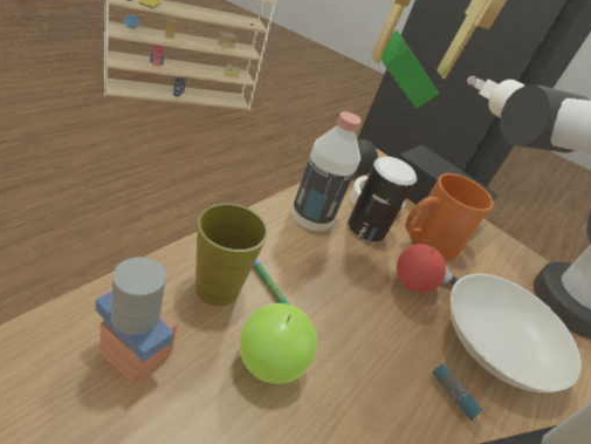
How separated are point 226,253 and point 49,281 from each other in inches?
43.20

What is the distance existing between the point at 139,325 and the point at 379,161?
399mm

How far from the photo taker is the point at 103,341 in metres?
0.43

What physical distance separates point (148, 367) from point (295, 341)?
14.4 cm

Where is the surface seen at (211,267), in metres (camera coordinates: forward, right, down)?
(0.483, -0.089, 0.048)

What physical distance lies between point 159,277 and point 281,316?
128 mm

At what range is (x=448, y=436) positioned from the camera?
0.48 meters

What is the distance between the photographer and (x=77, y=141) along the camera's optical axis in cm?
185.9

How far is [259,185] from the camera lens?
1.97 metres

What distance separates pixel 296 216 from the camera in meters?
0.68

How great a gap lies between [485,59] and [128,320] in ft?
6.32

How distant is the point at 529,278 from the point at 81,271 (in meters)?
1.23

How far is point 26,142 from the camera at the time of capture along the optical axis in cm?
176.8

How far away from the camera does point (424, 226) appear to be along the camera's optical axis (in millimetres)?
701

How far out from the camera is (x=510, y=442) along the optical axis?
309mm

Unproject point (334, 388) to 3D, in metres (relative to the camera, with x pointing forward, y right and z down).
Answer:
(0.491, 0.042, 0.180)

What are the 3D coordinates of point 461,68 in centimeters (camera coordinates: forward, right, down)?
(194.7, 73.8, -68.0)

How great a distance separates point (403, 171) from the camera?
2.108 ft
